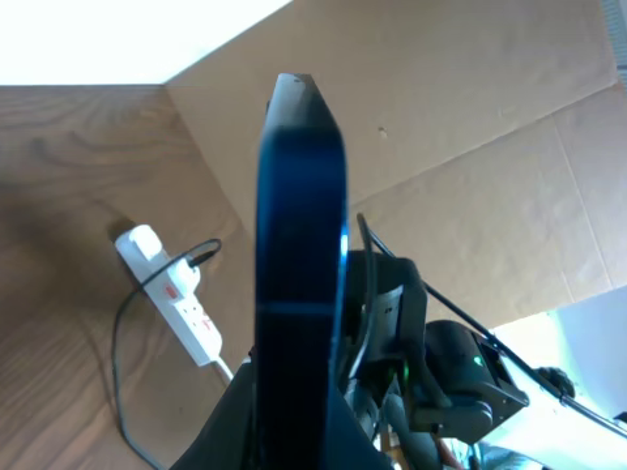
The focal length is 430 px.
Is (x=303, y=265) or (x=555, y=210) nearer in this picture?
(x=303, y=265)

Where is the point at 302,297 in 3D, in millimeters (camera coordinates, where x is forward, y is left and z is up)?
(55, 2, -8)

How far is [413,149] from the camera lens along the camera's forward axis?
0.878 meters

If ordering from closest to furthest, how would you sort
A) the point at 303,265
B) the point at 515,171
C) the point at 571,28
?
the point at 303,265 < the point at 571,28 < the point at 515,171

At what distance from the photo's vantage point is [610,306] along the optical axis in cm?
327.5

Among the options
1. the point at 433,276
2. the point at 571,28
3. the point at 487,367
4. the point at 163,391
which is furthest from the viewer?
the point at 433,276

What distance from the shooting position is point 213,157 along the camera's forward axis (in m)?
0.929

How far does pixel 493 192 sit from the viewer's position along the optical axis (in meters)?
0.888

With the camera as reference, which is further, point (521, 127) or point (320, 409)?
point (521, 127)

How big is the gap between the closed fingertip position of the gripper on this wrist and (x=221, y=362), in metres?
0.551

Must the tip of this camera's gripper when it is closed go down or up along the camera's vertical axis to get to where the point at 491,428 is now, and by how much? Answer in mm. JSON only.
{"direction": "down", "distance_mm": 109}

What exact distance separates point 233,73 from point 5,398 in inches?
28.24

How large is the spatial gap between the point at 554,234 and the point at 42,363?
917mm

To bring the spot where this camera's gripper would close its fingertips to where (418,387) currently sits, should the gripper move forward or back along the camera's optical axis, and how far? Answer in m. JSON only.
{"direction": "forward", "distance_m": 0.211}

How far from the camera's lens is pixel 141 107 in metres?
0.749

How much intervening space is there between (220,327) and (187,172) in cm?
31.9

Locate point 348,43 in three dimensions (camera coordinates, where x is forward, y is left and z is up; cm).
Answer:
(81.6, -6.5, 36.6)

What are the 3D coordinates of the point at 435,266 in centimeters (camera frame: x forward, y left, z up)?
(96.1, -26.9, -7.1)

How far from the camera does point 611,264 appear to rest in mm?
895

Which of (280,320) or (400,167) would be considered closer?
(280,320)

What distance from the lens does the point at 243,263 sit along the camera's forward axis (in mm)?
884

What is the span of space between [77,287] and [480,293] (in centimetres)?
82.0

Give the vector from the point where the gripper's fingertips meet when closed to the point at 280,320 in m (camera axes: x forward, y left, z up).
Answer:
(-0.039, -0.003, 0.023)

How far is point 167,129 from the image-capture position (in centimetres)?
81.6

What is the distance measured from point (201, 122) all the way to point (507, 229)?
685 millimetres

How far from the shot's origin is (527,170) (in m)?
0.863

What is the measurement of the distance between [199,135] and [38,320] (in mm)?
619
